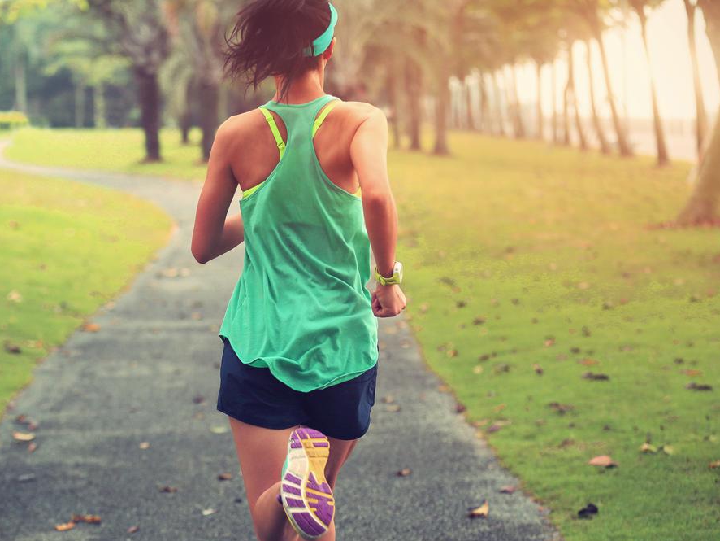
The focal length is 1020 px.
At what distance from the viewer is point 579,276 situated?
12173 millimetres

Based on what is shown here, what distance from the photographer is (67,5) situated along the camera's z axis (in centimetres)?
3549

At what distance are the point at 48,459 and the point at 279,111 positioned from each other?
411 cm

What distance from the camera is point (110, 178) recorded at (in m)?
31.6

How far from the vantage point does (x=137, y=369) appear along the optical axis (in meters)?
8.60

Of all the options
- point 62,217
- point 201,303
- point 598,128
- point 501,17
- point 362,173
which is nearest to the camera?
point 362,173

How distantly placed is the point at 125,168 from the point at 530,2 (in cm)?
1513

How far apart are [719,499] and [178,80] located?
33.6 metres

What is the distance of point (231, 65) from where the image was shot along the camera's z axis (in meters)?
2.96

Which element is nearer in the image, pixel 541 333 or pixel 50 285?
pixel 541 333

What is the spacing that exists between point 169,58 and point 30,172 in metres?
7.01

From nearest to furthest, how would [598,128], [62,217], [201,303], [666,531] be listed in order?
[666,531], [201,303], [62,217], [598,128]

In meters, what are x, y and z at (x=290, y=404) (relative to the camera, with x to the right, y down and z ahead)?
(-0.20, 0.38, 2.89)

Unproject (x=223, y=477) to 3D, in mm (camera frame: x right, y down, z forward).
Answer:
(-798, 1202, 5880)

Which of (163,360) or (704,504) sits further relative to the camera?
(163,360)

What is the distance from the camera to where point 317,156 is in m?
2.79

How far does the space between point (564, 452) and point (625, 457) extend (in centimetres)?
39

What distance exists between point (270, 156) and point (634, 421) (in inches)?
168

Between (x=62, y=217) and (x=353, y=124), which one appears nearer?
(x=353, y=124)

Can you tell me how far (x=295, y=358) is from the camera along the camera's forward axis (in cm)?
281

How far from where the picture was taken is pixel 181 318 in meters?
10.9

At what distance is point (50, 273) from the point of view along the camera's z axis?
43.3 feet

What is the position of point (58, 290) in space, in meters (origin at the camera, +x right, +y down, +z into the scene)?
(-3.66, 0.25, 12.17)
